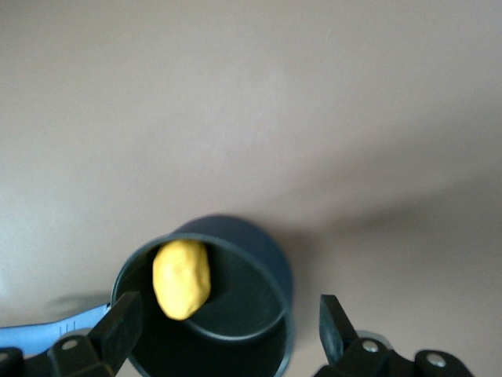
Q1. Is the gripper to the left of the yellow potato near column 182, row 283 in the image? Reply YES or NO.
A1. NO

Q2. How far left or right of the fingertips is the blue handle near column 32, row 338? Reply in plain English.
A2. Roughly 20.4cm left.

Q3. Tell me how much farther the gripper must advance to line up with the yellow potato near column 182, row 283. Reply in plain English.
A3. I'd say 12.8cm.

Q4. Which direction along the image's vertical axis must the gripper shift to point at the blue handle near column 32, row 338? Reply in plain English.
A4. Shift down.

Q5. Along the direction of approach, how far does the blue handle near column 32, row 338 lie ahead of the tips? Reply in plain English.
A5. The blue handle near column 32, row 338: 12.2cm.

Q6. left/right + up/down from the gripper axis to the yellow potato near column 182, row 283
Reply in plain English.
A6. The gripper should go 5.7cm left and 4.6cm down.

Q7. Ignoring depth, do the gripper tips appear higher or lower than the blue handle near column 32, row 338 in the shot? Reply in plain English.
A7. In the shot, the gripper tips appear higher than the blue handle near column 32, row 338.

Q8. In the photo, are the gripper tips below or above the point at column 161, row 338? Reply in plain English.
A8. The gripper tips appear above the point at column 161, row 338 in the photo.

